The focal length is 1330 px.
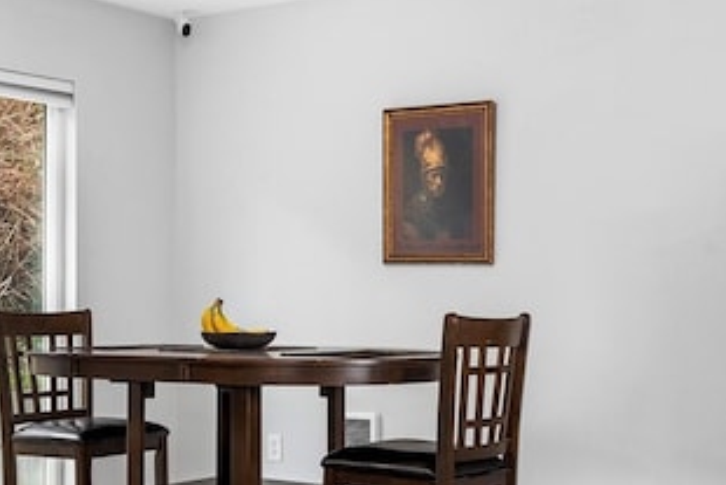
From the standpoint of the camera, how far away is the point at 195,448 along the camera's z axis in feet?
19.4

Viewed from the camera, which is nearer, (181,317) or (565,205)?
(565,205)

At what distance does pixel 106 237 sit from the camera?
568 centimetres

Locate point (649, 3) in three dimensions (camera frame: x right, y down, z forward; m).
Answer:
(1.01, -0.84, 4.76)

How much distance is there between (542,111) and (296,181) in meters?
1.17

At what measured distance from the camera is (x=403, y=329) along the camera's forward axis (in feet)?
17.4

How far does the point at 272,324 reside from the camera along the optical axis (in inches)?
223

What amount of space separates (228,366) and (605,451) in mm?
1897

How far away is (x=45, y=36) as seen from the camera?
541 cm

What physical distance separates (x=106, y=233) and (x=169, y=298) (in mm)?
471

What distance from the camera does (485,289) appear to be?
201 inches

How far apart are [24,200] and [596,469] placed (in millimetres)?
2532

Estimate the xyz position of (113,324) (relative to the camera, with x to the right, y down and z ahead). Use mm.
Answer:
(-1070, 351, 5681)

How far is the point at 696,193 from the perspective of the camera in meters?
4.63

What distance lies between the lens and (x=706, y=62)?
4.63 m

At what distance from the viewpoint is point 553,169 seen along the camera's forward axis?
4.95m

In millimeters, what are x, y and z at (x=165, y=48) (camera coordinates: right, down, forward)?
(-885, -866, 5989)

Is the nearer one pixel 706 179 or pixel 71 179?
pixel 706 179

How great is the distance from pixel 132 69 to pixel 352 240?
1269 millimetres

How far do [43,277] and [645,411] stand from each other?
2.51 meters

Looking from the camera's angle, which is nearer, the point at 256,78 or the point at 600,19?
the point at 600,19
